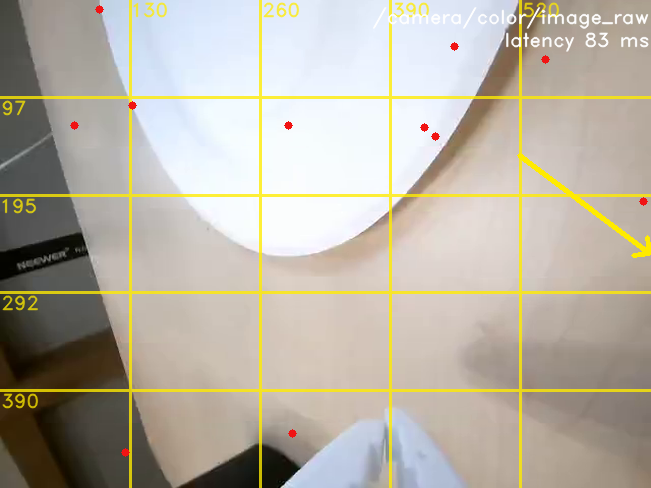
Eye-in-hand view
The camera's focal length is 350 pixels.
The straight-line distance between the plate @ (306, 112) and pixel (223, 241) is 8.1 centimeters.
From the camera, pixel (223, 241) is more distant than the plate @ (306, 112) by 6.0 centimeters.
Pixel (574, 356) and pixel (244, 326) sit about 14.0 centimeters from each other.
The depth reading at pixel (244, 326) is 18.8 centimeters.
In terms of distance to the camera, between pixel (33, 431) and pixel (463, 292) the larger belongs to pixel (33, 431).
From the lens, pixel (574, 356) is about 9.0 centimeters away.
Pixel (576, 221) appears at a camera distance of 8.1 centimeters.
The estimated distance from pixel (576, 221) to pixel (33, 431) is 74.5 centimeters.
